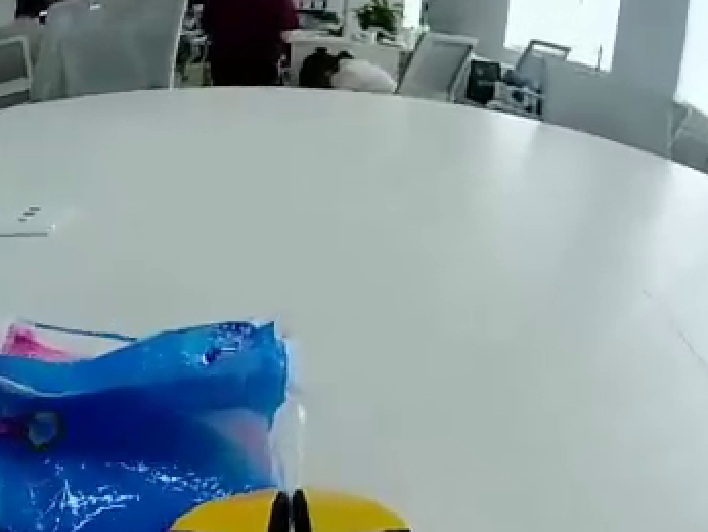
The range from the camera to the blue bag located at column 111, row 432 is 117 mm.
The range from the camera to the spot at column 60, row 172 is 373 mm.
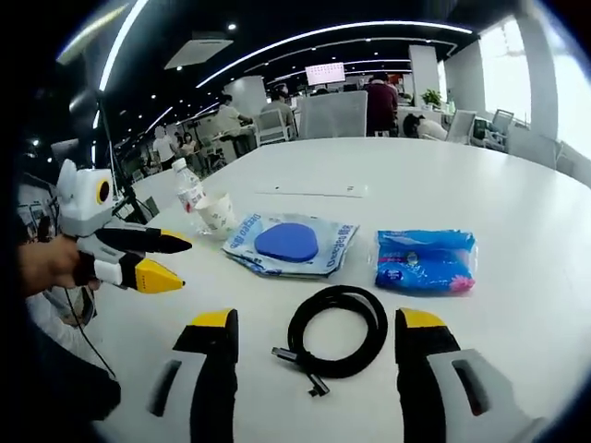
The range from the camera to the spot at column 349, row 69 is 4124 mm.
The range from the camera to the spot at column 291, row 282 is 268 mm.
